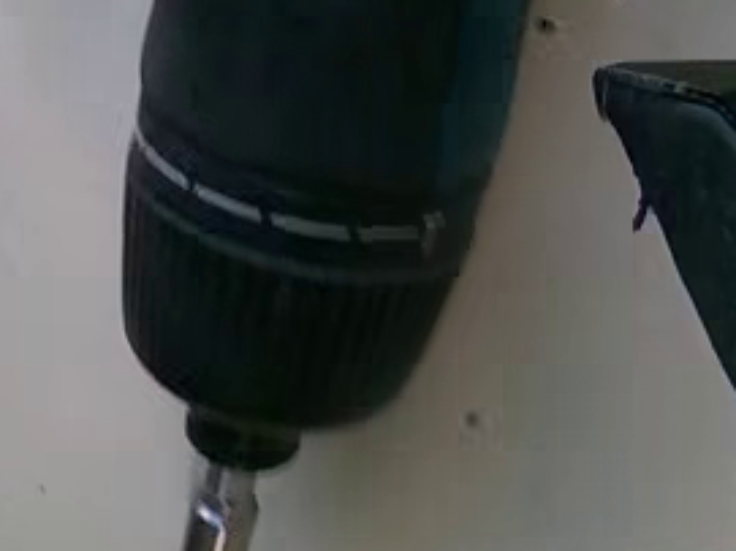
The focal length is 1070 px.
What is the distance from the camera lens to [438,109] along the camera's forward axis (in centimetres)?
11.8

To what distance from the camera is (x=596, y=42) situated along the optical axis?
13.8cm

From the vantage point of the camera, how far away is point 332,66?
11.3 centimetres

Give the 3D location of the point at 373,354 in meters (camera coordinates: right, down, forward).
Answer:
(0.000, 0.009, 0.135)

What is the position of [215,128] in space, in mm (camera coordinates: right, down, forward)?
(-17, -17, 121)

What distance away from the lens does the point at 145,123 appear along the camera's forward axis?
0.425 ft

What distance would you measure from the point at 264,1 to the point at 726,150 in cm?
4.9

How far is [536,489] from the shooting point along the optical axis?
16.8 cm

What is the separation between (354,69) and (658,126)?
3.2 centimetres

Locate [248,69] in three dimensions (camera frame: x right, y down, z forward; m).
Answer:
(-0.013, -0.023, 0.115)

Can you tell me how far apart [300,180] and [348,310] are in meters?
0.02

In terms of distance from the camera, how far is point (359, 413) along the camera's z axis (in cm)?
14.2

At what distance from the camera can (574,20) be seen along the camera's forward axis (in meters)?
0.14

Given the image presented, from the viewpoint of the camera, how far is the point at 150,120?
0.13m

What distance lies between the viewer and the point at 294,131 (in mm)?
118

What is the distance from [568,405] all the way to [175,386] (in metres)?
0.06
